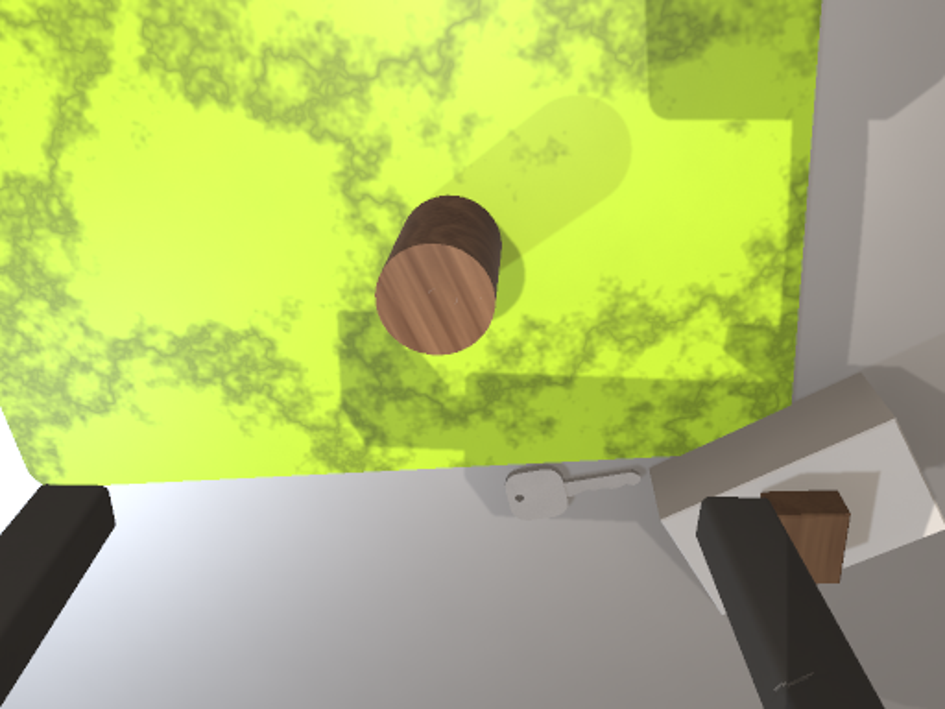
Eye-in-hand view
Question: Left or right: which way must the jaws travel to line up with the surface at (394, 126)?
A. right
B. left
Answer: B

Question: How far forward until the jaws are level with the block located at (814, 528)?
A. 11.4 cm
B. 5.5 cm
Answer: A

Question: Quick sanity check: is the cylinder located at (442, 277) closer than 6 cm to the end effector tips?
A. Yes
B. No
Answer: B

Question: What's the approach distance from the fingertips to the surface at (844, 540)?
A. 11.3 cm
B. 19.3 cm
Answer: A

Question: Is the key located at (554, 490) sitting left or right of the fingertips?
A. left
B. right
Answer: B

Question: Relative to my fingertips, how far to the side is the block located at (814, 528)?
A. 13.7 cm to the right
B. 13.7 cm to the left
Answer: A

